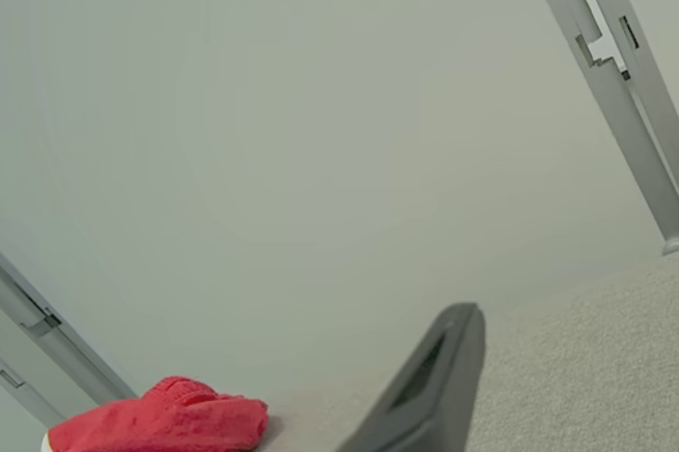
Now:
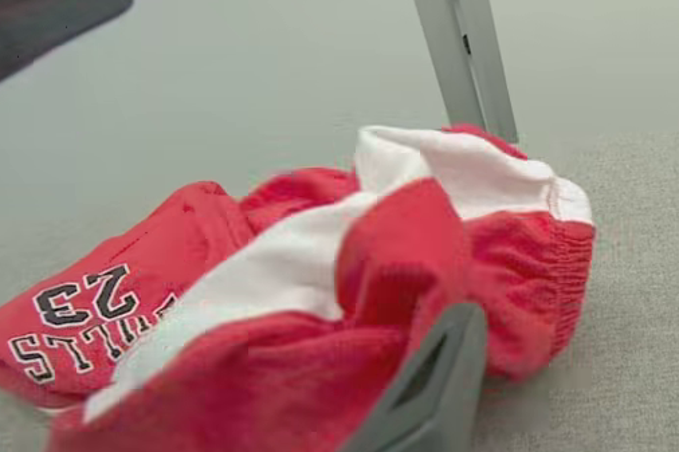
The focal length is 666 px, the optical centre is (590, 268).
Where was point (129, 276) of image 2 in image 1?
hidden
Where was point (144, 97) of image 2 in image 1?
[398, 252]
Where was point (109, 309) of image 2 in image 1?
out of view
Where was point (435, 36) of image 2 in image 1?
[628, 143]
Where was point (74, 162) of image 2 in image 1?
[352, 317]
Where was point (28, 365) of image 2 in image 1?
out of view
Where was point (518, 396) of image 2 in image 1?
out of view
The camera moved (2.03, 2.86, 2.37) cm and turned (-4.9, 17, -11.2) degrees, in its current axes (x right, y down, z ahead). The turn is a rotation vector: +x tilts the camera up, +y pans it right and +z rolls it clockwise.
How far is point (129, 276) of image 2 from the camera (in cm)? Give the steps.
Match in image 1: hidden, so can't triangulate
Depth by eye: about 27.4 cm
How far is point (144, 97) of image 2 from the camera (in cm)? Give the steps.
Match in image 1: (398, 252)
Lens distortion: too large to triangulate
Depth by eye: about 75.2 cm
